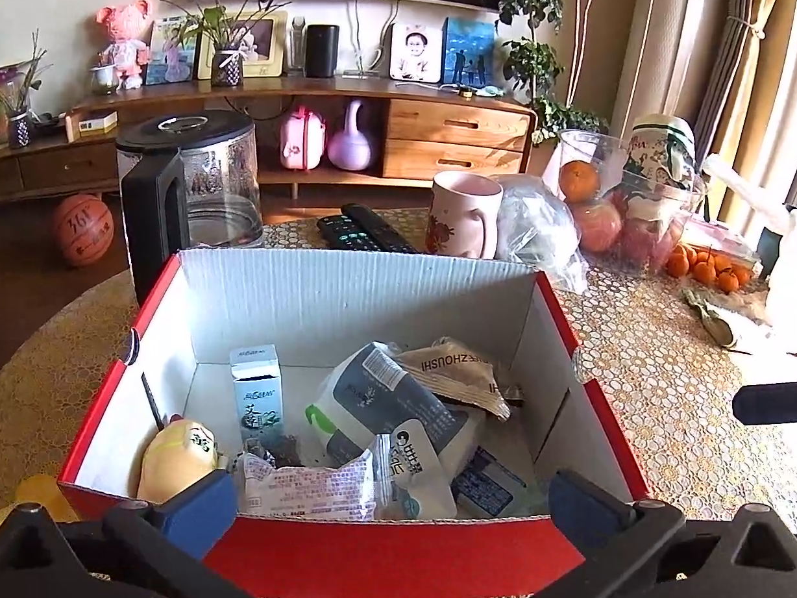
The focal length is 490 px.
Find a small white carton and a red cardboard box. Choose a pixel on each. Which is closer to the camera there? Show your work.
Small white carton: at (256, 393), depth ≈ 29.6 cm
Red cardboard box: at (353, 308), depth ≈ 37.1 cm
Compare the depths: 29.6 < 37.1
Closer: small white carton
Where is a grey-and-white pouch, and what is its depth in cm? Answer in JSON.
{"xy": [392, 405], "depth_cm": 30.4}
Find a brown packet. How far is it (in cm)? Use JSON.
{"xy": [457, 372], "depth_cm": 30.3}
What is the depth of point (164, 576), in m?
0.065
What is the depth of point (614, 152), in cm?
60.2
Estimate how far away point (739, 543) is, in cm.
6.8
